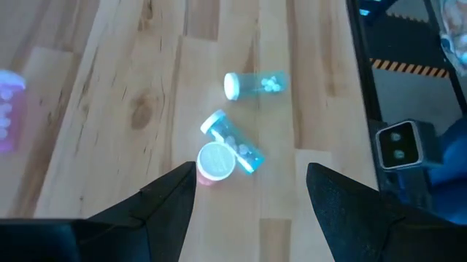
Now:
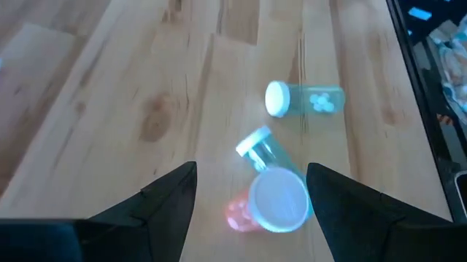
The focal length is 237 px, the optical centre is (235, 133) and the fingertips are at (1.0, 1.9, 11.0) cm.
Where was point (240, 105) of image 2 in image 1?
[205, 93]
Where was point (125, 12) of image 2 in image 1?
[108, 26]
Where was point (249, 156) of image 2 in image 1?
[211, 132]
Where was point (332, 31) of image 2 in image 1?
[286, 18]
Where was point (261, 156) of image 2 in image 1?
[220, 132]
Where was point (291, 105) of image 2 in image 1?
[243, 89]
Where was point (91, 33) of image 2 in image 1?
[84, 49]
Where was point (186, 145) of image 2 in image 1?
[165, 128]
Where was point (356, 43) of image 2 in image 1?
[308, 25]
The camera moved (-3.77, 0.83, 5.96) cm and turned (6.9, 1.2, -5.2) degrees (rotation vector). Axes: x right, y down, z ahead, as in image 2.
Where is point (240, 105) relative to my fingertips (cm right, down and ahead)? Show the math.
Match in image 1: (205, 93)
Lens distortion: small
Without the rotation = (205, 93) rotated by (-6.9, -1.2, 5.2) degrees = (203, 119)
Shift in x = 203 - 240 = -37 px
Pixels from centre = 203 - 235 = -32 px
Depth = (focal length · move right - pixels from centre · move ahead) / shift = (237 · (-3.77) - (-32) · 5.96) / (-37) = (-893.49 - (-190.72)) / (-37) = -702.77 / (-37) = 19.0 cm
Right of the camera = (x - centre x) · depth / focal length = (240 - 235) · 19.0 / 237 = 0.4 cm
Down from the camera = (y - centre y) · depth / focal length = (105 - 133) · 19.0 / 237 = -2.2 cm
From the fingertips = (right, down, depth) - fingertips = (0.4, -2.2, 19.0) - (1.0, 1.9, 11.0) = (-0.6, -4.1, 8.0) cm
Between the fingers? no
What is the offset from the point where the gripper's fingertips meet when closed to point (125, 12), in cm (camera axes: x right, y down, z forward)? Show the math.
Match in image 1: (108, 26)
Lens distortion: small
Without the rotation = (108, 26) rotated by (-6.9, -1.2, 5.2) degrees = (116, 47)
Shift in y = 47 - 12 = 35 px
Pixels from centre = 47 - 133 = -86 px
Depth = (focal length · move down - pixels from centre · move ahead) / shift = (237 · 0.83 - (-86) · 5.96) / 35 = (196.71 - (-512.56)) / 35 = 709.27 / 35 = 20.3 cm
Right of the camera ≈ -9.5 cm
Down from the camera ≈ -10.5 cm
From the fingertips = (right, down, depth) - fingertips = (-9.5, -10.5, 20.3) - (1.0, 1.9, 11.0) = (-10.5, -12.4, 9.3) cm
Between the fingers? no
